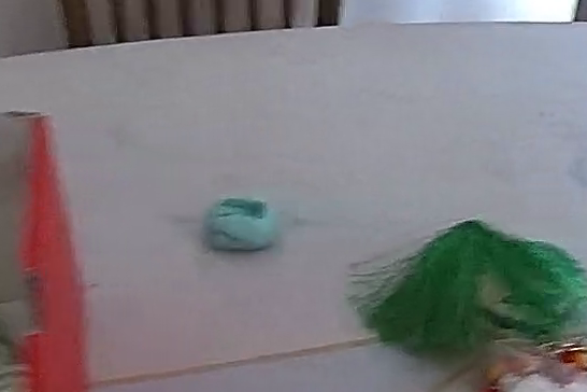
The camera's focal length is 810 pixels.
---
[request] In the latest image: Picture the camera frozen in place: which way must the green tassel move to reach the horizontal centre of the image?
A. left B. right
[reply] A
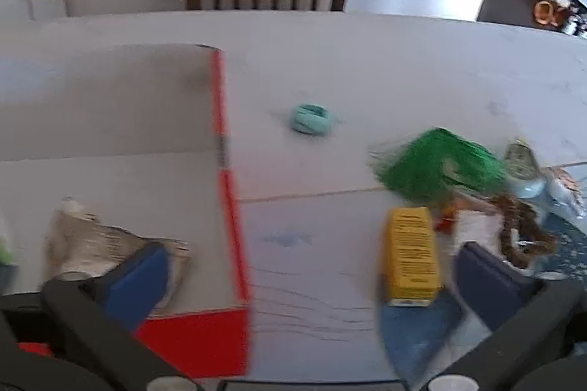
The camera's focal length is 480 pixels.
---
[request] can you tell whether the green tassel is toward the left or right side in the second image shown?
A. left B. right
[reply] B
